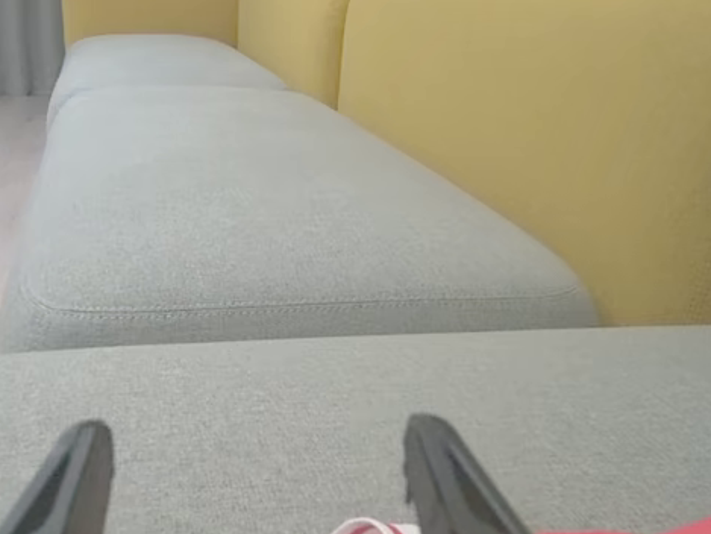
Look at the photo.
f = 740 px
Query: For this image, determine the depth of the spot at pixel x=76, y=97. I need it in mm.
Result: 1466 millimeters
Query: Which lies at a shorter distance from the camera: the spot at pixel x=678, y=411 or the spot at pixel x=514, y=287?
Result: the spot at pixel x=678, y=411
Query: Could you estimate how far the spot at pixel x=72, y=125 is from the camera? I need it in mm.
Result: 1184 millimeters
Query: If I drew a straight line from the spot at pixel x=285, y=427 to the spot at pixel x=76, y=97, how long would it be? I need it in mm.
Result: 1287 millimeters
Query: In the actual world, the spot at pixel x=72, y=125 is how far from the spot at pixel x=514, y=287? I need it in mm.
Result: 800 millimeters
Query: Any idea how far the spot at pixel x=338, y=245 is from the spot at pixel x=141, y=322? I need it in mm.
Result: 209 millimeters
Query: What distance separates the spot at pixel x=141, y=322 from the camera? I need it in mm.
Result: 595 millimeters
